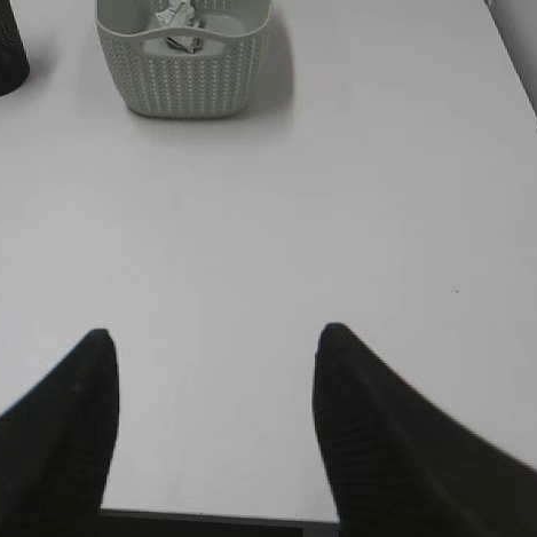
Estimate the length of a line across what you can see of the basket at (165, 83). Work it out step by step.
Real size: about 13.0 cm
Edges: (107, 59), (262, 59)
Size in pixels = 262 - 107 = 155 px
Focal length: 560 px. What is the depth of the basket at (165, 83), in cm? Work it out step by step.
Distance = focal length * real size / size in pixels = 560 * 13.0 / 155 = 47.0 cm
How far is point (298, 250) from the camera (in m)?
0.42
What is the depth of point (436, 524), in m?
0.06
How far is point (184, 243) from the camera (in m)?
0.43
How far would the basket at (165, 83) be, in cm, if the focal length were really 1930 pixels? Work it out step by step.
Distance = focal length * real size / size in pixels = 1930 * 13.0 / 155 = 161.9 cm
